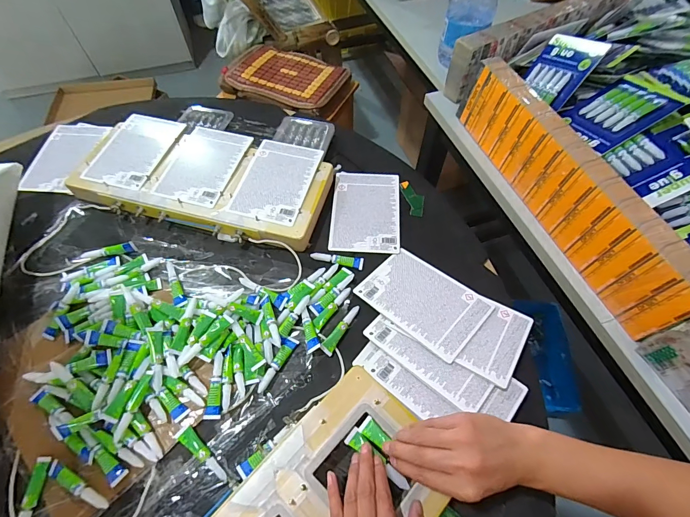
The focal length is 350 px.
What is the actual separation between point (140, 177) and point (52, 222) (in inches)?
6.68

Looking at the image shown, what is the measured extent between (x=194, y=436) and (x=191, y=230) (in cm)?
31.8

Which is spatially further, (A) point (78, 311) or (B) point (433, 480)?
(A) point (78, 311)

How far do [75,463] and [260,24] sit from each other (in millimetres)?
1294

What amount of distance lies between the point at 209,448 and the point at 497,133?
680 mm

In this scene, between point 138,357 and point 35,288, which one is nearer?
point 138,357

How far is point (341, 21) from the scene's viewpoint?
2056mm

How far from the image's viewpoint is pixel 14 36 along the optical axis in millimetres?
1762

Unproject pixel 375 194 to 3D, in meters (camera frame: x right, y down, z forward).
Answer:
(0.054, -0.114, 0.628)

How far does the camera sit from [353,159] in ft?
2.221

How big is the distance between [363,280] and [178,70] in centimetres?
225.1

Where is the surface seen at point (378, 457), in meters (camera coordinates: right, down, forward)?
(0.037, 0.217, 0.387)

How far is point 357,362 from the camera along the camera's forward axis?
1.572ft

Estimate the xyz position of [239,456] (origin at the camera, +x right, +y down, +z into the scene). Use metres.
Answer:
(-0.127, 0.238, 0.425)

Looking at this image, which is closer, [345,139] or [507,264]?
[345,139]

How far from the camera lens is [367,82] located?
2.133m

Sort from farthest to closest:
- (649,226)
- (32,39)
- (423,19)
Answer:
(32,39) > (423,19) > (649,226)

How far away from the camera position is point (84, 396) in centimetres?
43.4

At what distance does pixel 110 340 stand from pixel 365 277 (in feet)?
1.165

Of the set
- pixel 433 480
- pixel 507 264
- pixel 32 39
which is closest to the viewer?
pixel 433 480

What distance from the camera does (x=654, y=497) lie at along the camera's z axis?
0.285 m

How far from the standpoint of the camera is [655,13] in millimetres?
841

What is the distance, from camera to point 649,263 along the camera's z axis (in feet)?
1.491
